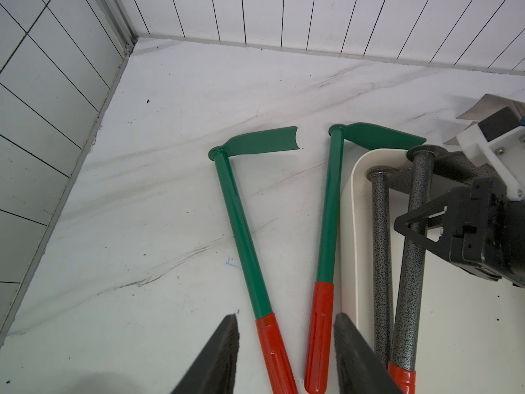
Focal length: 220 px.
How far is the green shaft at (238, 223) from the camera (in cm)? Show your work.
True size ~ 22.1 cm
Opposite edges: (218, 150), (264, 316)
Size in the image = sqrt((264 - 218)**2 + (316 - 150)**2) = 172 px
Distance = focal length * true size / size in the image = 220 * 22.1 / 172 = 28.3 cm
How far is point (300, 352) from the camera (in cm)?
26.2
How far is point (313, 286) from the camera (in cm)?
29.0
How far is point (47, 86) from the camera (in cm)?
32.5
